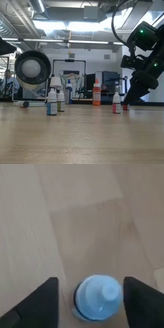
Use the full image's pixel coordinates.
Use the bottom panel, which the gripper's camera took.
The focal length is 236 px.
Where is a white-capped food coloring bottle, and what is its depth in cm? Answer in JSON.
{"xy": [96, 298], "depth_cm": 8.9}
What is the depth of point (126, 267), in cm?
13.5
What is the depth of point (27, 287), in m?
0.127
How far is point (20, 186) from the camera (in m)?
0.142
